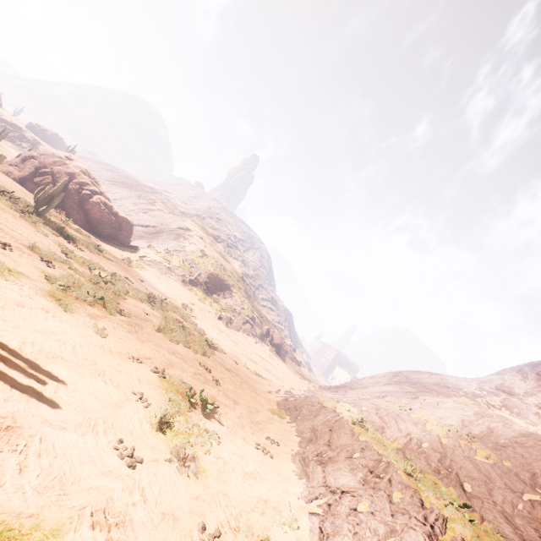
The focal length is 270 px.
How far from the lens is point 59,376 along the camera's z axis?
5980mm

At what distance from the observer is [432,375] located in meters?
34.4

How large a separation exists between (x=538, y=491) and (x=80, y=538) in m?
15.2

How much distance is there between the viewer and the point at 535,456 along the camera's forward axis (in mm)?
12375

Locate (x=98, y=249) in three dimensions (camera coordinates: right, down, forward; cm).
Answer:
(-1312, -158, 2062)

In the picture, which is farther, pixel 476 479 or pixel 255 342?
pixel 255 342

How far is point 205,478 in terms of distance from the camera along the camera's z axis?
6.31 meters

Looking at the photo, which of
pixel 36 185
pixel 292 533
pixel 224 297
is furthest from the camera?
pixel 224 297

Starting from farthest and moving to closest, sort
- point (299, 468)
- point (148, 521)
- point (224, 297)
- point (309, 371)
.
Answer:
point (309, 371) → point (224, 297) → point (299, 468) → point (148, 521)

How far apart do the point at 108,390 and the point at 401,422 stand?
48.5 feet

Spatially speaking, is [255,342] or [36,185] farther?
[255,342]

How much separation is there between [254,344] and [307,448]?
1038 inches

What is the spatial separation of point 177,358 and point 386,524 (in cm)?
921

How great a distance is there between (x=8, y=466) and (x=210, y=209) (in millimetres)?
75070

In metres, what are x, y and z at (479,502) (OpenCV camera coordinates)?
(7.32, 8.12, 9.46)

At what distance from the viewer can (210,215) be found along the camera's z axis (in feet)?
235

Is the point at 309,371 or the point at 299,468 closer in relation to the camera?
the point at 299,468

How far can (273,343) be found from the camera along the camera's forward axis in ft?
148

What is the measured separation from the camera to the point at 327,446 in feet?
37.5

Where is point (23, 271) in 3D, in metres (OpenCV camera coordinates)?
(-8.48, 0.04, 9.28)

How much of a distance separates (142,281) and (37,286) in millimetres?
13670

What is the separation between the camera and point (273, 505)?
7020 millimetres

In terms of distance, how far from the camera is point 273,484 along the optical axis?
7949 millimetres
